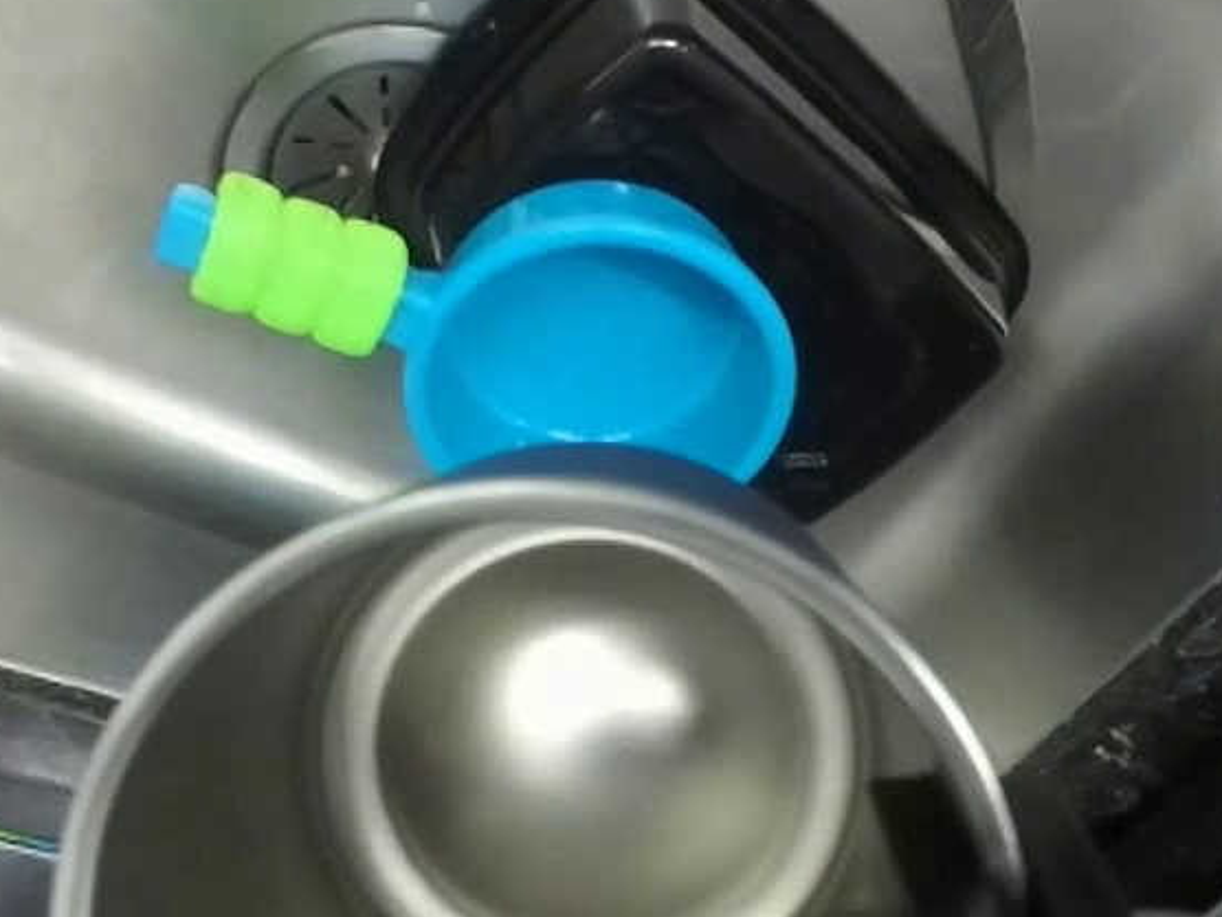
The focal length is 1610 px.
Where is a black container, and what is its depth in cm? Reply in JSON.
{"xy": [645, 64], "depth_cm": 46.7}
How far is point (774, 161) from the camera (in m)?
0.495
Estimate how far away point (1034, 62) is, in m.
0.522
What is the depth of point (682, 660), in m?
0.222
